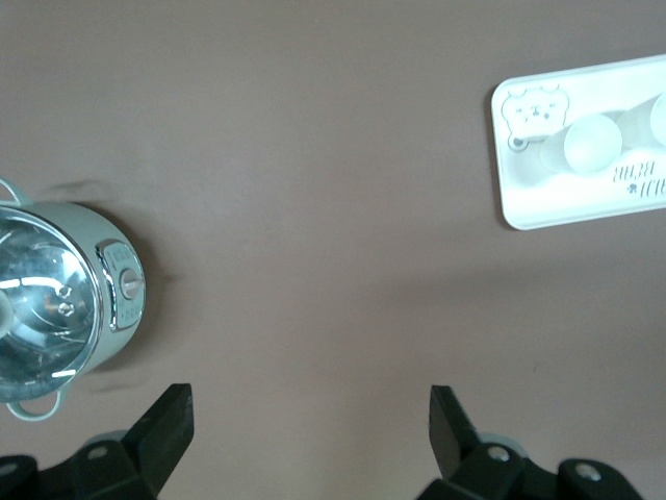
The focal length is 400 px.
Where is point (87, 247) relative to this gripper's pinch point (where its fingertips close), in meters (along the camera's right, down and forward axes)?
(-0.293, -0.071, 0.324)

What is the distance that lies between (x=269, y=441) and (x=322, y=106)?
0.529 meters

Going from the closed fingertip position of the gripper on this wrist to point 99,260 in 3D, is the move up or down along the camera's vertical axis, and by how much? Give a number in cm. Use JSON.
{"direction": "up", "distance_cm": 5.4}

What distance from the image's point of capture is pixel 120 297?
0.510m

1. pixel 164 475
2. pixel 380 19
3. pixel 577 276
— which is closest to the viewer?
pixel 164 475

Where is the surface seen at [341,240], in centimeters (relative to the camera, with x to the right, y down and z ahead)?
(0.8, -2.2, 61.6)

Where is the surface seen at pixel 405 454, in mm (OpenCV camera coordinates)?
(113, 327, 657)

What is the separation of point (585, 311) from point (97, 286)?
0.701 m

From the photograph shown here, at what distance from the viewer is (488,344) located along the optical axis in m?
0.639

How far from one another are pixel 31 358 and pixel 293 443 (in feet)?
1.297

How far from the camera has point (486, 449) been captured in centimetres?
10.9

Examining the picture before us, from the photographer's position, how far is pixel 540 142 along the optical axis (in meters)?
0.603

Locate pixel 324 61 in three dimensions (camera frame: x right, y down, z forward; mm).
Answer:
(-18, -281, 586)

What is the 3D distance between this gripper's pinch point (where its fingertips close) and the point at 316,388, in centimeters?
50.0

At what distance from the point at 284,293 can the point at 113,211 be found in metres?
0.284

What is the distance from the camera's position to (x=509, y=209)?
0.613 meters

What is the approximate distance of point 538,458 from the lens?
2.173ft

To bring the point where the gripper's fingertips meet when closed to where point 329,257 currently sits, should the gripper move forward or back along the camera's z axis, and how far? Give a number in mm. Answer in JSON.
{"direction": "forward", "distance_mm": 454}

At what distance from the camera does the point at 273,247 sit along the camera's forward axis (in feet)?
2.018

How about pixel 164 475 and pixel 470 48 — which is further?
pixel 470 48

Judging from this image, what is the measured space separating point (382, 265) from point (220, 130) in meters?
0.315

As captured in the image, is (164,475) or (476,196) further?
(476,196)

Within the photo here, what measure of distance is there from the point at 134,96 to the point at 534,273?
0.660 meters

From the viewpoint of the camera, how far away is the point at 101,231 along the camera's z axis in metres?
0.532

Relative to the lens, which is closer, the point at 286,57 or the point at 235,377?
the point at 286,57

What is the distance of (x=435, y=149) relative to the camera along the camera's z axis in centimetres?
60.4

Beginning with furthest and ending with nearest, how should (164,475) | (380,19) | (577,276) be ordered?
(577,276) → (380,19) → (164,475)
